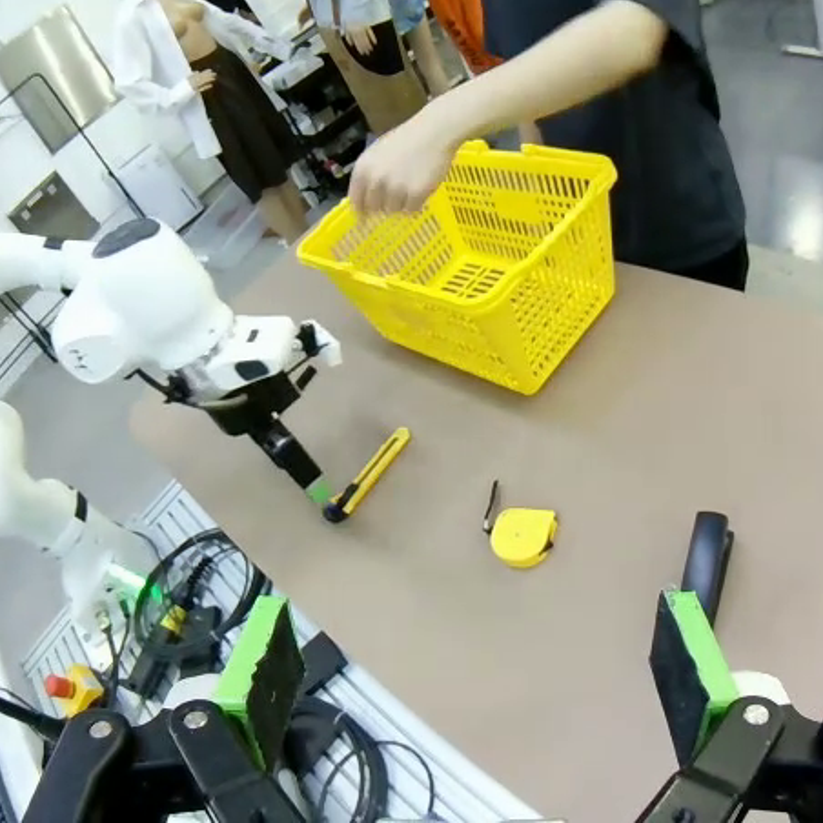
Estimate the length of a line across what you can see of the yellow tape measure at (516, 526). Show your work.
Real size ≈ 5.7 cm
Edge pixels: (499, 558), (526, 508)
Size in the image = √((526 − 499)² + (558 − 508)²) = 57 px
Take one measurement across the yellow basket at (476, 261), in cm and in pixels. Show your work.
Real size ≈ 27.8 cm
Edge pixels: (422, 354), (504, 151)
Size in the image = √((504 − 422)² + (354 − 151)²) = 219 px
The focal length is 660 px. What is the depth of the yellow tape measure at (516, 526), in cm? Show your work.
Depth = focal length × real size ÷ size in the image = 660 × 5.7 ÷ 57 = 66.0 cm
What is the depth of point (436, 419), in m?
0.81
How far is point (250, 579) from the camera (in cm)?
91.9
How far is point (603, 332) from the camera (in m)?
0.79
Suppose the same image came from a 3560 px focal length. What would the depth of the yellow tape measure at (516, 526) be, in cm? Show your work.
Depth = focal length × real size ÷ size in the image = 3560 × 5.7 ÷ 57 = 356.0 cm
